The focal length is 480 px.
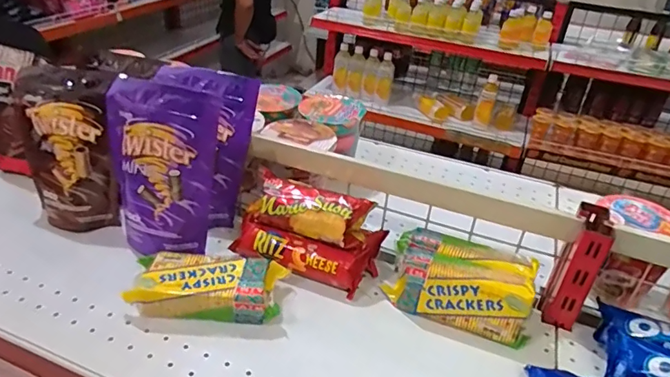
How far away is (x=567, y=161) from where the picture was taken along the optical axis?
5.390ft

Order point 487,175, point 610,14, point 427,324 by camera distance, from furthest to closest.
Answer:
point 610,14
point 487,175
point 427,324

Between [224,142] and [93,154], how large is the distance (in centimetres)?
16.5

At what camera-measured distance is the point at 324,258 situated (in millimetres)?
578

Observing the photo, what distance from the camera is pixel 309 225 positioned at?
0.573 m

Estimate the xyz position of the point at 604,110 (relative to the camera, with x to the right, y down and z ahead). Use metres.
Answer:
(1.045, -0.304, 1.862)

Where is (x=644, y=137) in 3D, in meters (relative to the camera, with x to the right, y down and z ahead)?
(0.974, -0.160, 1.511)

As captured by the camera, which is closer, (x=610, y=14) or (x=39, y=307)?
(x=39, y=307)

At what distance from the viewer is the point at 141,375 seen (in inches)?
18.36

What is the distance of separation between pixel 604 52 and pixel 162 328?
64.33 inches

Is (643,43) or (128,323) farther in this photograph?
(643,43)

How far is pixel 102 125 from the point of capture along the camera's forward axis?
1.981 ft

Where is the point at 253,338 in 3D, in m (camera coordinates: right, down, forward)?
(-0.088, 0.162, 0.519)

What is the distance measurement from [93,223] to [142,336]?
0.666 feet

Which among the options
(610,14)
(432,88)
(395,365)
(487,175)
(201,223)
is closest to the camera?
(395,365)

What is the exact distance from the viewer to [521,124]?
187.1cm

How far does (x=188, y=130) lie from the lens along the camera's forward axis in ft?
1.815

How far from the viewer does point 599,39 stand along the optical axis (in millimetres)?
1680

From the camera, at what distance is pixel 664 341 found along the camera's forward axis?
511mm

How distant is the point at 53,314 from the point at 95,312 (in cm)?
4.2

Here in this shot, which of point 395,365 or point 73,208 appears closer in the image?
point 395,365

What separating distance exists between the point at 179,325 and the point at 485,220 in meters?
0.366

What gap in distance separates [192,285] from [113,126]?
229 mm
